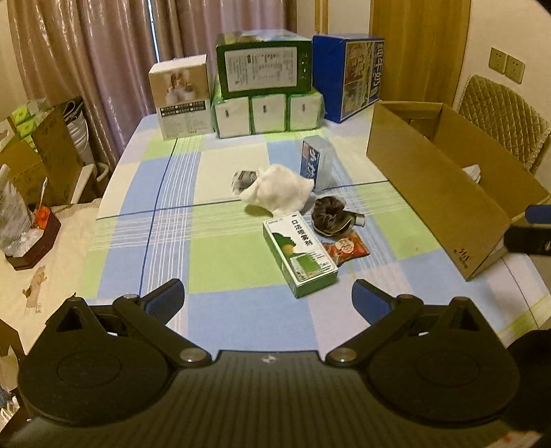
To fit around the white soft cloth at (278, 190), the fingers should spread 8.6 cm.
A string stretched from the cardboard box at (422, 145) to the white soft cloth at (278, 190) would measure 24.2 cm.
